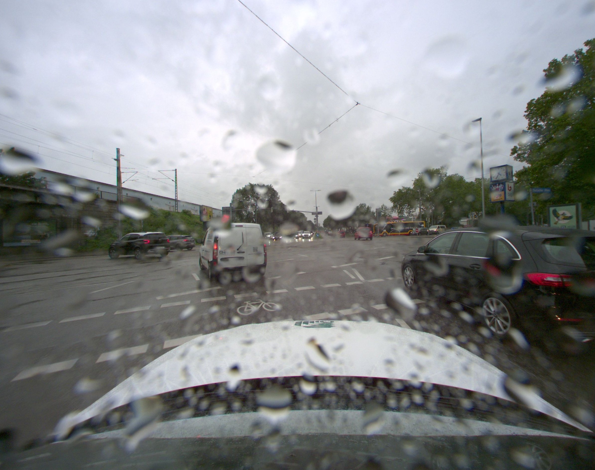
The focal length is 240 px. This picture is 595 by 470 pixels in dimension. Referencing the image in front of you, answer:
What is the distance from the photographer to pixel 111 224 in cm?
3325

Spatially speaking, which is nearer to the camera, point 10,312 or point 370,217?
point 10,312

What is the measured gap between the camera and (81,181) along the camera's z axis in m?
57.9

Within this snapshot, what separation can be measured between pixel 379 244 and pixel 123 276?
1652cm

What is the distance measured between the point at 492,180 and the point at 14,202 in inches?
1681

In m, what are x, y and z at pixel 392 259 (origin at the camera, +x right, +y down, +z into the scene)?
(4.49, 1.16, 11.10)

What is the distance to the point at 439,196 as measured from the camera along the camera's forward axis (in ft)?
186

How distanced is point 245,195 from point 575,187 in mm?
50845

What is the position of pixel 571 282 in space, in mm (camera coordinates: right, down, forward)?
(2892, 494, 2387)

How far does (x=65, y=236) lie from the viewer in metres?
28.0

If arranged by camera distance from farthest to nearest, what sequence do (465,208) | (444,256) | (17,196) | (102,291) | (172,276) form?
(465,208) → (17,196) → (172,276) → (102,291) → (444,256)

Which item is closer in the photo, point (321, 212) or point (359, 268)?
point (359, 268)

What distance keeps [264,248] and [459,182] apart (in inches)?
2553

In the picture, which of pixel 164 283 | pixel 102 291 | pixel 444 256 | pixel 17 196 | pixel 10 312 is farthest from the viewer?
pixel 17 196

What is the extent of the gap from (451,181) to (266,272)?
63196 mm

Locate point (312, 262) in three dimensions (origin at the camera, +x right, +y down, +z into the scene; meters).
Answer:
(0.73, 1.23, 11.00)

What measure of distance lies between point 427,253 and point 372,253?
8831mm

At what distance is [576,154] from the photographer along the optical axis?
18.2m

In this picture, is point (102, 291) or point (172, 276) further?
point (172, 276)

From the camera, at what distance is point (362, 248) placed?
1619 centimetres

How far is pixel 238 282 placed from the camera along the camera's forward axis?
7088 mm

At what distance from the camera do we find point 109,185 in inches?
2551

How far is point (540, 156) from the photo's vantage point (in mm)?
20890
